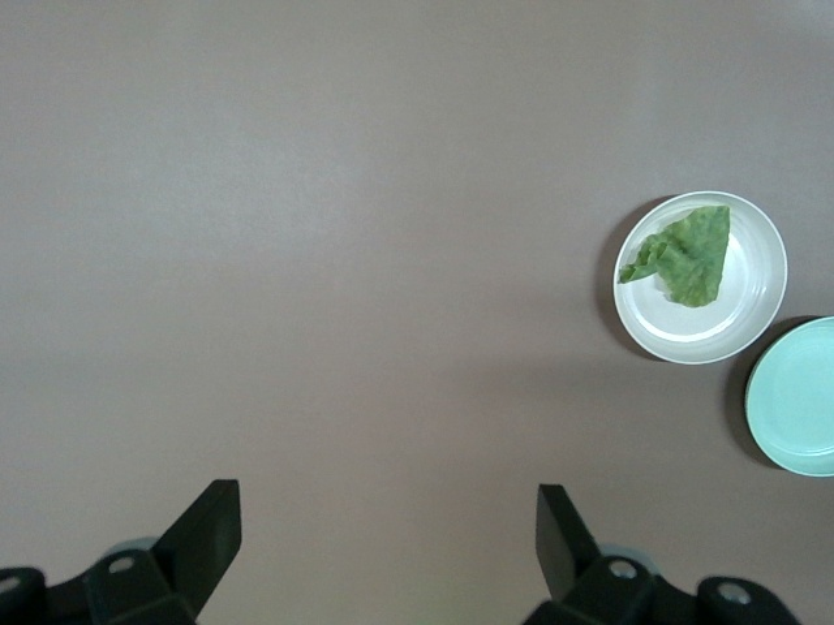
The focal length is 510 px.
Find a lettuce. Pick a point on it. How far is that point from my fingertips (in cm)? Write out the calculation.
Where the fingertips would meet: pixel (389, 508), depth ~ 16.4 cm
Lettuce: pixel (686, 254), depth ~ 57.0 cm
Forward = object depth - fingertip depth = 57.0 - 16.4 = 40.6 cm
Right of the fingertips ~ 31.1 cm
Down from the fingertips ~ -13.4 cm
Straight-line distance = sqrt(forward**2 + right**2 + down**2) = sqrt(40.6**2 + 31.1**2 + (-13.4)**2) = 52.9 cm
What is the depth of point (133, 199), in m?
0.582
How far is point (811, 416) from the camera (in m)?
0.613
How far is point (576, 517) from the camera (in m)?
0.128
